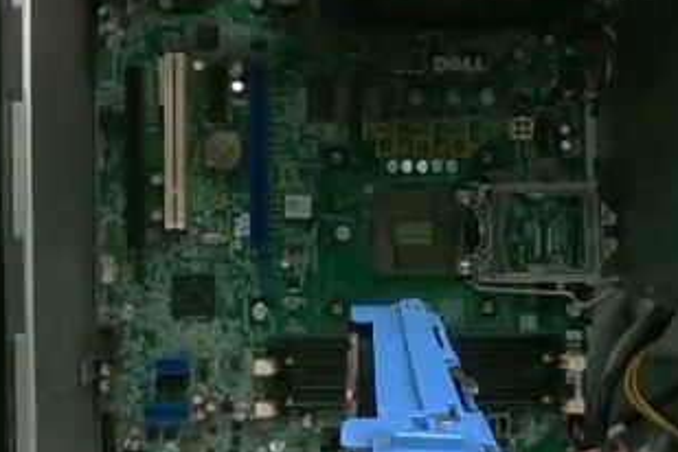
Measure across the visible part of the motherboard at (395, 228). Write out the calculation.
True size ≈ 24.3 cm
Edges: (99, 228), (602, 228)
Apparent size = 602 - 99 = 503 px
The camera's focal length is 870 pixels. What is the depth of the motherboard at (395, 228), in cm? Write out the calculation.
Distance = focal length × true size / apparent size = 870 × 24.3 / 503 = 42.0 cm
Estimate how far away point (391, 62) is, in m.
0.429
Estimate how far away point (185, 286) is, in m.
0.427
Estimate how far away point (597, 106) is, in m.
0.430
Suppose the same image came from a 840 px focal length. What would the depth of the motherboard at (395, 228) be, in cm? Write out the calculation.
Distance = focal length × true size / apparent size = 840 × 24.3 / 503 = 40.6 cm
